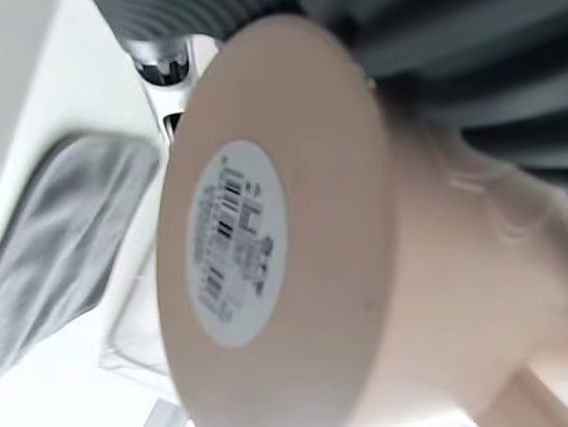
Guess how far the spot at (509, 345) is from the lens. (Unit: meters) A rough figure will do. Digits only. 0.07
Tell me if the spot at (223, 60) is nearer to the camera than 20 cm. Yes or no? yes
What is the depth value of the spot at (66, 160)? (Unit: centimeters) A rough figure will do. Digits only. 30
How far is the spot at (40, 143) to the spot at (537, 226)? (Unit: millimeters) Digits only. 280
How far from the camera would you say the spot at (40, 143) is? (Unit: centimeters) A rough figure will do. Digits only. 27
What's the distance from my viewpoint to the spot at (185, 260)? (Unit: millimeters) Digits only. 98
